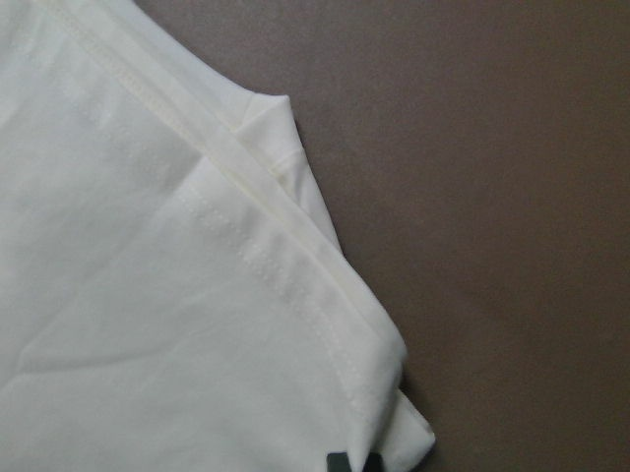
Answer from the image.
How much distance separates the camera from the point at 161,378? Reply in plain English.
Answer: Relative to the camera, the point at 161,378 sits at a depth of 17.5 cm.
Work out how far the point at 451,285 is from the camera's viewpoint. Reply in plain English.
Answer: The point at 451,285 appears at a camera distance of 17.4 cm.
How far into the scene is the point at 185,358, counting from the camera? Reply in plain English.
Answer: The camera sees the point at 185,358 at a depth of 17.5 cm.
Work out how far the point at 252,171 is from the camera's viewpoint. Reply in plain English.
Answer: The z-distance from the camera to the point at 252,171 is 17.5 cm.
How far is the point at 13,298 from where the picture was taken? Reply in plain English.
Answer: The z-distance from the camera to the point at 13,298 is 18.0 cm.
